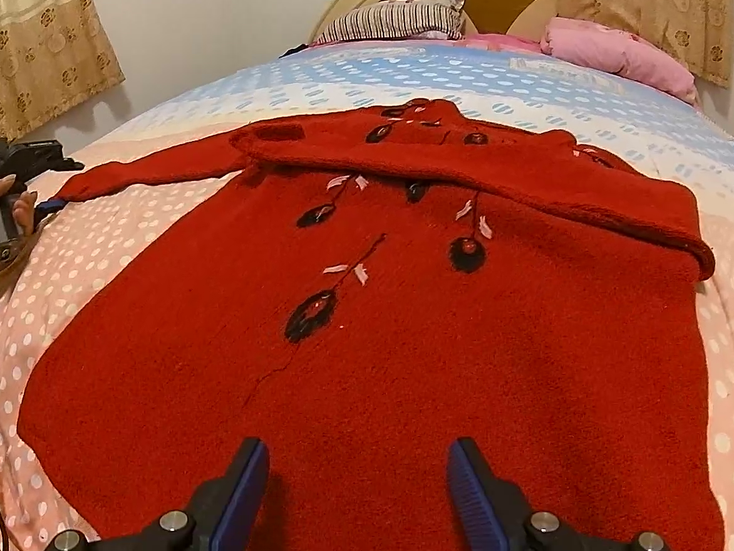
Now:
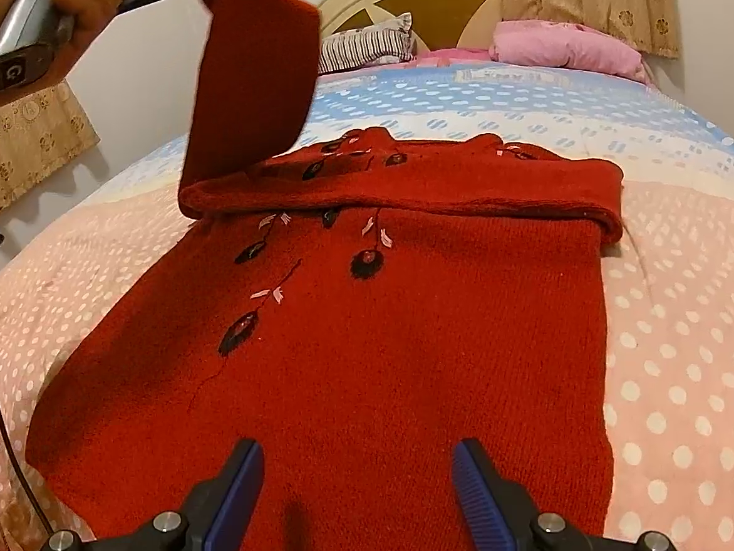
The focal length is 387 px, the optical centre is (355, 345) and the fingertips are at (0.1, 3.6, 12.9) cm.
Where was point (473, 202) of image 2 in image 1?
[579, 207]
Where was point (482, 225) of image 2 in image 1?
[588, 233]
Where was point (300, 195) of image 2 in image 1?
[379, 159]
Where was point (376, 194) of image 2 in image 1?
[471, 174]
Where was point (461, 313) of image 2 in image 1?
[577, 332]
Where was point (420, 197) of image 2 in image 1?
[518, 187]
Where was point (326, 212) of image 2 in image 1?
[412, 184]
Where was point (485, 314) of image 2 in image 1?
[600, 337]
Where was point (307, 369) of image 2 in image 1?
[403, 372]
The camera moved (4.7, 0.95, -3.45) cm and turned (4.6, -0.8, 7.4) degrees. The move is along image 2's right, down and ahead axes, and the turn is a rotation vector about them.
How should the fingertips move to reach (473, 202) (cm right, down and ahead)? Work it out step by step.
Match in image 1: (579, 207)
Lens distortion: too large to triangulate
Depth ~ 22.8 cm
Right of the camera ~ 7.6 cm
Down from the camera ~ -9.2 cm
From the fingertips = (right, down, depth) - fingertips = (7.6, -9.2, 22.8) - (0.1, 3.6, 12.9) = (7.5, -12.8, 9.9) cm
Is that point where the fingertips would close? no
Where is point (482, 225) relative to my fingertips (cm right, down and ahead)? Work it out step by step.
Match in image 1: (588, 233)
Lens distortion: too large to triangulate
Depth ~ 21.7 cm
Right of the camera ~ 7.7 cm
Down from the camera ~ -7.3 cm
From the fingertips = (right, down, depth) - fingertips = (7.7, -7.3, 21.7) - (0.1, 3.6, 12.9) = (7.6, -10.9, 8.8) cm
Is that point where the fingertips would close? no
